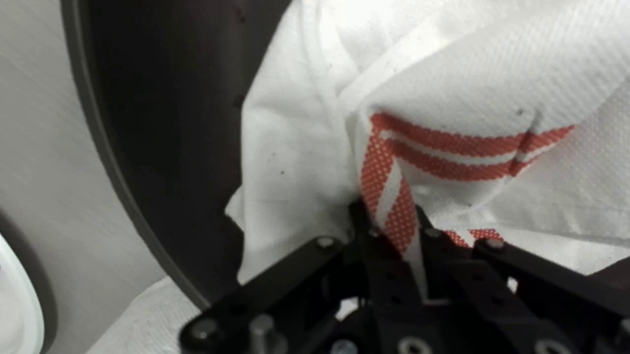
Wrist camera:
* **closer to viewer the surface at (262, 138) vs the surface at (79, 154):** surface at (262, 138)
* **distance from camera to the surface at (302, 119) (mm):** 155
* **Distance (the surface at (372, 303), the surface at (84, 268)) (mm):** 243
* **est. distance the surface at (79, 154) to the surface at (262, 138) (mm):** 130
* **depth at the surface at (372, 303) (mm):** 89
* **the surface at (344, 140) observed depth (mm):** 153
